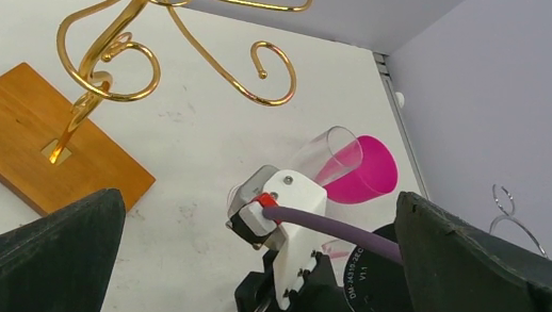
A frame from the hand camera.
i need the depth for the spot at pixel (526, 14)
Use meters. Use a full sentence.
From where the picture was taken, the spot at pixel (526, 14) is about 0.845 m away.

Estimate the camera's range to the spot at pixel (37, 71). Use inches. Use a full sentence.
The range from the camera to the spot at pixel (37, 71) is 22.4 in.

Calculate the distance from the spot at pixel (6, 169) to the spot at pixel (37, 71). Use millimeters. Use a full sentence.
The actual distance between the spot at pixel (6, 169) and the spot at pixel (37, 71) is close to 145 mm.

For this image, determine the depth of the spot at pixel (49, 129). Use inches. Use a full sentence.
The z-distance from the camera to the spot at pixel (49, 129) is 20.9 in.

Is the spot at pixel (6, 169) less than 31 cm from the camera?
Nope.

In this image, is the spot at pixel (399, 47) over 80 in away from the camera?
Nope.

